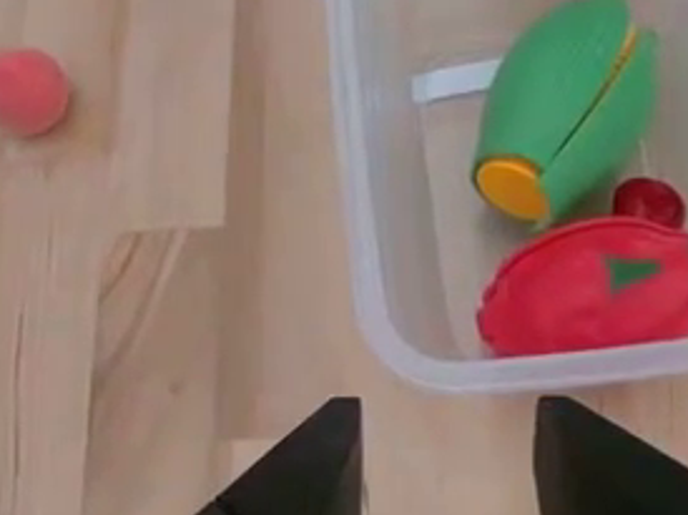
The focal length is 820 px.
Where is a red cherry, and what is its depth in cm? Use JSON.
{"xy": [649, 199], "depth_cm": 26.0}
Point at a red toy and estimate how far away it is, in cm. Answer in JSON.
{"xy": [23, 91], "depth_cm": 30.5}
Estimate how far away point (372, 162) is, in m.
0.212
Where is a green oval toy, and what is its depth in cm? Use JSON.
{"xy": [571, 104], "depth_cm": 24.8}
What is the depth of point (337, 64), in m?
0.217
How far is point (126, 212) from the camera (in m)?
0.306
